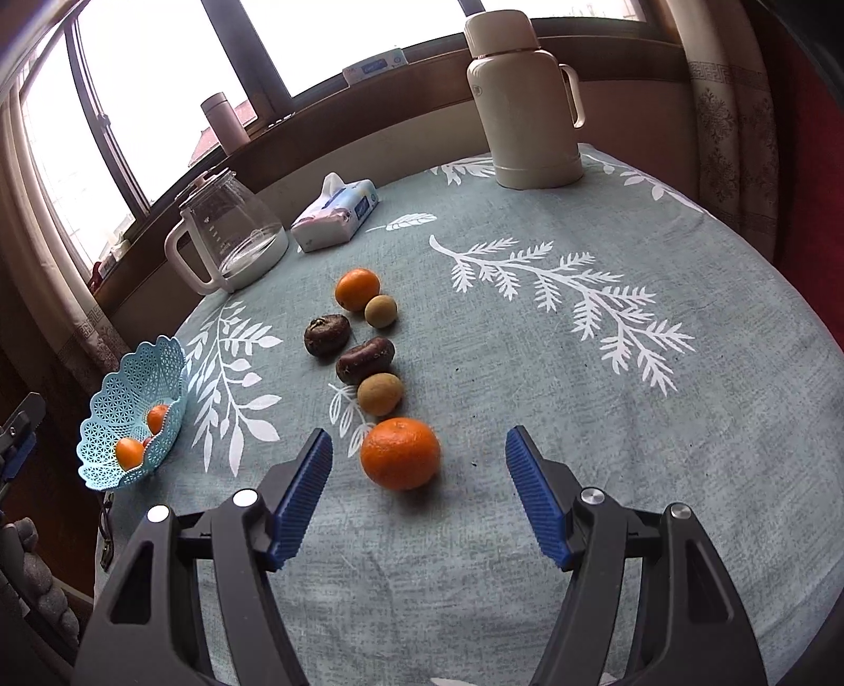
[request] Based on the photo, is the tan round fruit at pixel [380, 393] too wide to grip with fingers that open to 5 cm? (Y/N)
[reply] N
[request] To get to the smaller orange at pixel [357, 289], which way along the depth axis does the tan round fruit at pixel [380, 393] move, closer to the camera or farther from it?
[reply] farther
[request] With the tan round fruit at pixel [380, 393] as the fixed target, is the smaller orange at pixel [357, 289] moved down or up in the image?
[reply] down
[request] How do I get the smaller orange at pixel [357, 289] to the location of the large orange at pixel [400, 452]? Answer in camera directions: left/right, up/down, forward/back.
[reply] right by 4.6 cm, then down by 10.1 cm, then back by 13.5 cm
